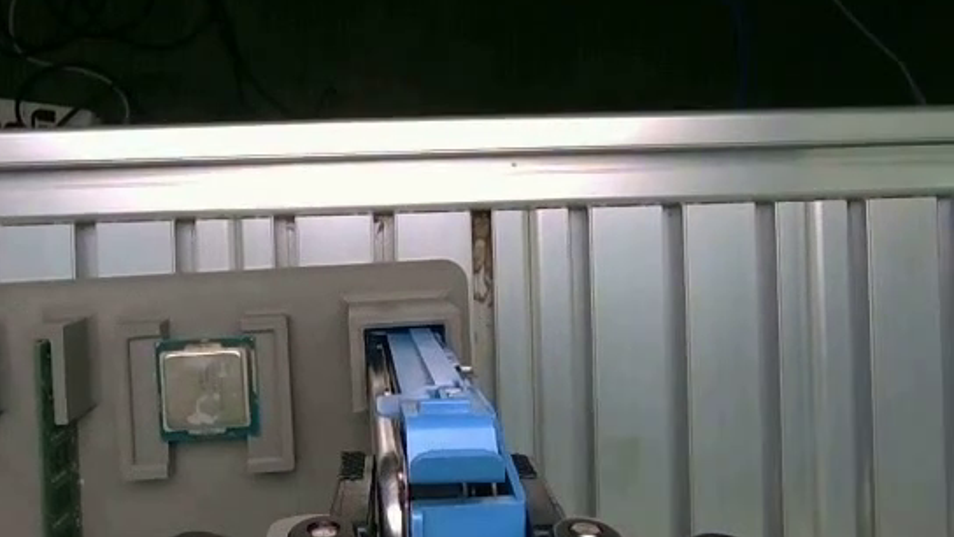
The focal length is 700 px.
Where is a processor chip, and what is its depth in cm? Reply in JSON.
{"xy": [207, 395], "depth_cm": 25.7}
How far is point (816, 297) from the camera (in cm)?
28.9
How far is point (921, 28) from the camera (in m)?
1.160
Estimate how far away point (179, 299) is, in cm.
26.8
